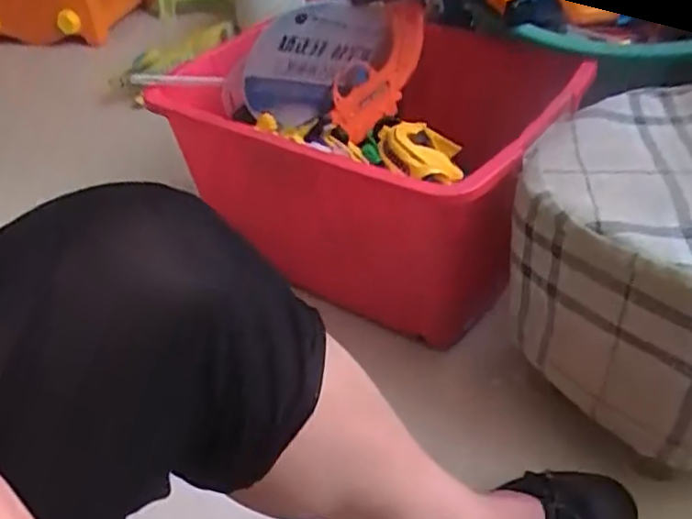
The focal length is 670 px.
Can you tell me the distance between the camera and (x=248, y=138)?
729mm

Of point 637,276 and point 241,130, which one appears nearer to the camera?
point 637,276

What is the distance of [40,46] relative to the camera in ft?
5.252

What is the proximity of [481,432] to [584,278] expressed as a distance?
273 millimetres

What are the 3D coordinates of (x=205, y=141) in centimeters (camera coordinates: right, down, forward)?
(-16.6, -13.9, 78.9)

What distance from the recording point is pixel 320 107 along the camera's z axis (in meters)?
0.883

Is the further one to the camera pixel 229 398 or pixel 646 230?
pixel 646 230

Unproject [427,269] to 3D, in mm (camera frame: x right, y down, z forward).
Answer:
(90, 11, 745)

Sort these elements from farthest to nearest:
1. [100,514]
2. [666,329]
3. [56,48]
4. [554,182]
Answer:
[56,48] → [554,182] → [666,329] → [100,514]

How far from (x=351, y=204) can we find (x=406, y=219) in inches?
2.53

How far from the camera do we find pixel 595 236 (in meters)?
0.515

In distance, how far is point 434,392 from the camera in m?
0.755

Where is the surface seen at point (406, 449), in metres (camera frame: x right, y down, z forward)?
(0.043, 0.137, 0.484)

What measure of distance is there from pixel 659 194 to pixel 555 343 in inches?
6.24

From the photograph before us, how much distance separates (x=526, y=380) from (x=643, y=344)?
0.627ft

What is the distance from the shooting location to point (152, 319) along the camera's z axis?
325mm

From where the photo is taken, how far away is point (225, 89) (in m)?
0.851

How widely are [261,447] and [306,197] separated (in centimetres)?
41.5

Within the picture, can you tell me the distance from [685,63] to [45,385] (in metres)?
0.699

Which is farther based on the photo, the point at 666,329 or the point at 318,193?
the point at 318,193

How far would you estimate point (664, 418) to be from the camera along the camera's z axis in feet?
1.850

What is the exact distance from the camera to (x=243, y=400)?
13.76 inches

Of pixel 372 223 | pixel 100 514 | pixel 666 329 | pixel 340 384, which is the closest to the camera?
pixel 100 514
